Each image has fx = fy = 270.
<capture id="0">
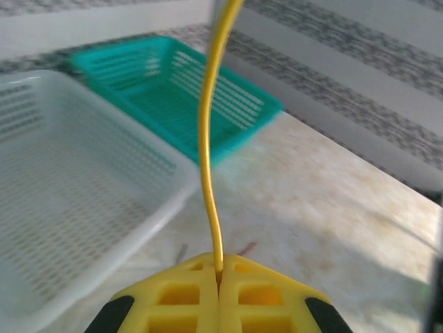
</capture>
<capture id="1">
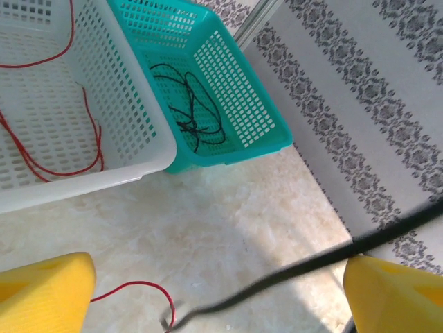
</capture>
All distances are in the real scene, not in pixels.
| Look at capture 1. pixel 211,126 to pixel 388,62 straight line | 41.3cm |
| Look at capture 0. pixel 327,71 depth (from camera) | 68.1cm |
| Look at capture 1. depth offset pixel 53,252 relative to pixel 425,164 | -28.2cm |
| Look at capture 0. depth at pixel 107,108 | 42.0cm |
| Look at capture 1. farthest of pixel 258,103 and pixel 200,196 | pixel 258,103 |
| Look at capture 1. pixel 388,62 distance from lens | 58.9cm |
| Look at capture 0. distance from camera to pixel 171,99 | 64.9cm |
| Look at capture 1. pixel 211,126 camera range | 55.3cm |
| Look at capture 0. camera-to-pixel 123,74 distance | 59.7cm |
